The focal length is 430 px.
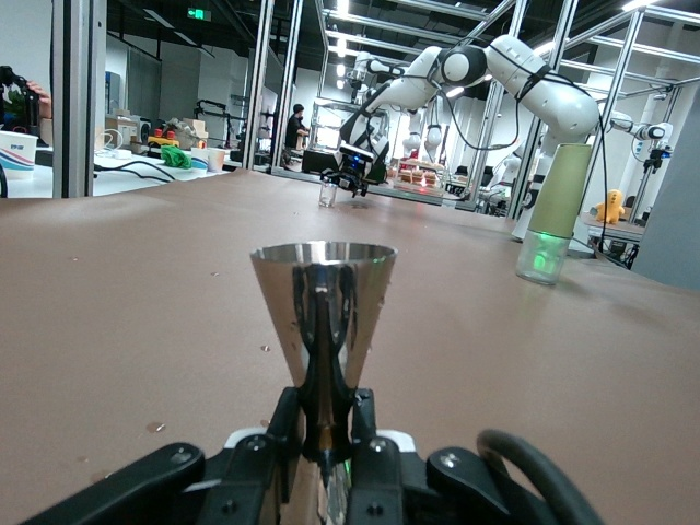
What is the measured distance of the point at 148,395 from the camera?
0.809ft

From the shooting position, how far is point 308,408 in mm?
137

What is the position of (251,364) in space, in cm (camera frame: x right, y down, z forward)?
(-7.3, 6.9, 30.1)

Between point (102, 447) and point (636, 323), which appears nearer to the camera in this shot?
point (102, 447)

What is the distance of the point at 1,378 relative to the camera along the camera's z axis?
0.237 m

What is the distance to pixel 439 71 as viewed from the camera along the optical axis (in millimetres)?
1158

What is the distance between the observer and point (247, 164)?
5.802 ft

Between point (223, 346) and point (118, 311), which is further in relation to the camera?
point (118, 311)

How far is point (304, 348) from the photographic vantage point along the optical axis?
0.128 metres

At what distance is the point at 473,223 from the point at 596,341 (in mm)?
978

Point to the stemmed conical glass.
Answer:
[319,316]

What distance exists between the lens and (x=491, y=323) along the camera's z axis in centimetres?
47.9

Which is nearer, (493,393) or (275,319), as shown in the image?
(275,319)

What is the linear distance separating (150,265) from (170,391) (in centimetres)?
24.6

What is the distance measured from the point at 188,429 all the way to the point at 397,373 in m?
0.160

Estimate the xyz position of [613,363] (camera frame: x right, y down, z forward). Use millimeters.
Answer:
(263, 98, 426)

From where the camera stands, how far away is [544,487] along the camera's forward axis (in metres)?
0.094

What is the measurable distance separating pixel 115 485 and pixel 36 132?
1781 mm
